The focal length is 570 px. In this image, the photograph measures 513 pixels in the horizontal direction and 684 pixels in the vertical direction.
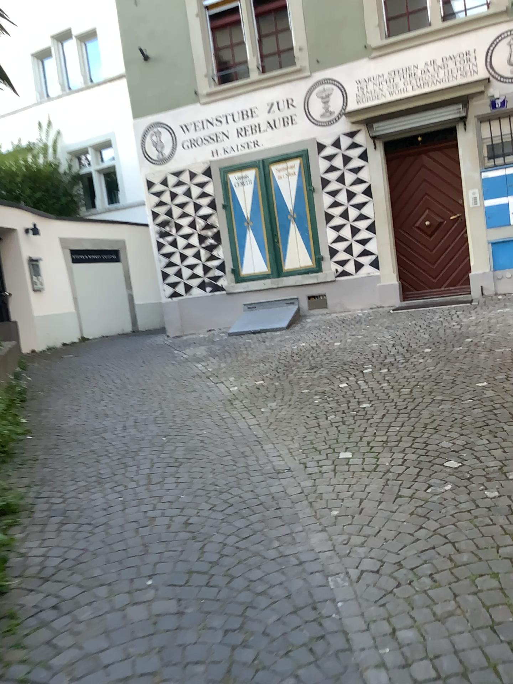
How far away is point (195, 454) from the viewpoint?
12.1 ft

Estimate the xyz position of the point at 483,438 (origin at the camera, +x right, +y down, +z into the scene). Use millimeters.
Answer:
(1291, 586, 3217)

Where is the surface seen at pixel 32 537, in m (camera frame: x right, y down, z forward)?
(-1.04, 0.94, 2.65)

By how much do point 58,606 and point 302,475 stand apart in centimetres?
148

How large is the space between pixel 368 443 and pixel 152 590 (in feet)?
5.67

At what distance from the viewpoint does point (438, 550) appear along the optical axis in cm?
224

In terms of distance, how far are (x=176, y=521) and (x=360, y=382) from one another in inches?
102

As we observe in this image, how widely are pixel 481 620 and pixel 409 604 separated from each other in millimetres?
236

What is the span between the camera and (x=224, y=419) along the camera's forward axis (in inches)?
175

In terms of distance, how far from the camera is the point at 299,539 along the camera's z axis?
2.48 m

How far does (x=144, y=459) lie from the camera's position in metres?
3.62

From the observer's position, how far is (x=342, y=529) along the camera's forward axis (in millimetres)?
2527

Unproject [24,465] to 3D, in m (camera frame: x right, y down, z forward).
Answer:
(-1.48, 0.83, 3.64)

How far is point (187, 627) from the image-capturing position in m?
1.95

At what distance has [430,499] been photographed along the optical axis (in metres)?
2.65

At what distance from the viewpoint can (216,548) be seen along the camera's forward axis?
2.46 metres
